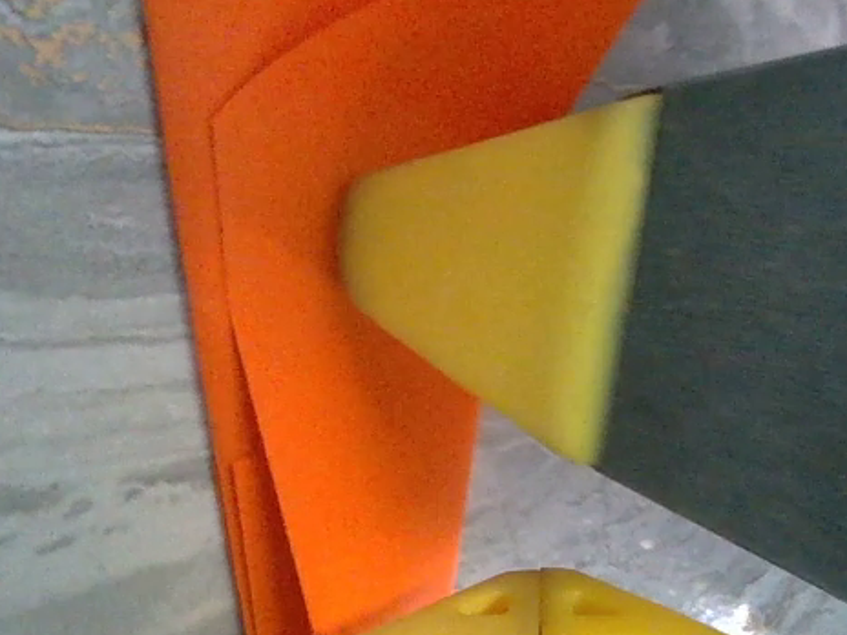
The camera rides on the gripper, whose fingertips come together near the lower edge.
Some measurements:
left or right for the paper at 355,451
left
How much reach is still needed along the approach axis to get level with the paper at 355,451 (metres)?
roughly 0.013 metres
